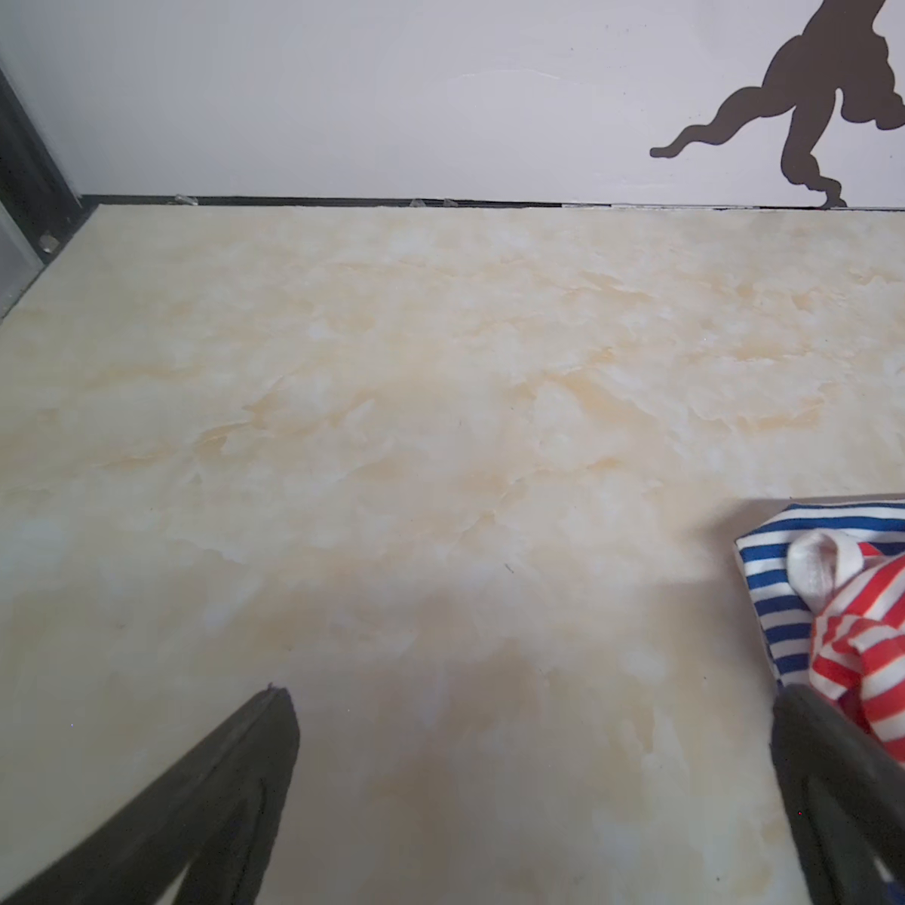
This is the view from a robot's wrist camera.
Lateral shift needed to align the end effector with the striped cloth @ (894, 526)?
[a] right: 16.2 cm
[b] left: 16.2 cm
a
Looking down the gripper's axis, how far ahead of the tips is the striped cloth @ (894, 526)?
[a] 7.2 cm
[b] 11.6 cm
[c] 4.4 cm
b
